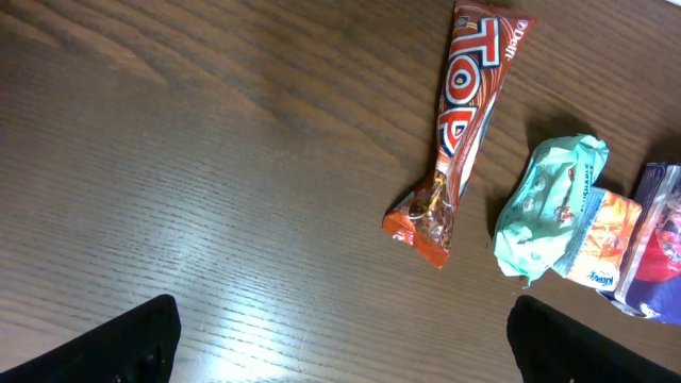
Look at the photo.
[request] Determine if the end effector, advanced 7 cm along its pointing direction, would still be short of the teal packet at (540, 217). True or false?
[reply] True.
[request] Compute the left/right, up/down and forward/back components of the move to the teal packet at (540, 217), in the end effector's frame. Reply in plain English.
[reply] The TCP reaches the teal packet at (540, 217) after a tool-frame translation of 139 mm to the right, 50 mm down and 139 mm forward.
